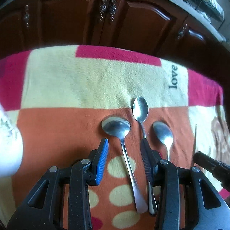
Judge whether the patchwork blanket at (93, 82) lies more than 40 cm away from the camera. Write 1 for yes and 0 for no.
Answer:
0
The surface at (204, 76): more than 10 cm from the lens or not? Write 1 for yes and 0 for no.
Answer:
1
Now find how far the surface at (66, 105) is from the patchwork blanket at (93, 82). I need it in cm. Round it.
Answer:
~6 cm
Find which of the surface at (54, 34) and the surface at (66, 105) lies farther from the camera.
Answer:
the surface at (54, 34)
Determine whether the surface at (42, 97) or the surface at (94, 184) is closer to the camera.
Answer:
the surface at (94, 184)
Along the viewing direction, how far away is the surface at (158, 60) in cm? Round it.
Answer:
~19 cm
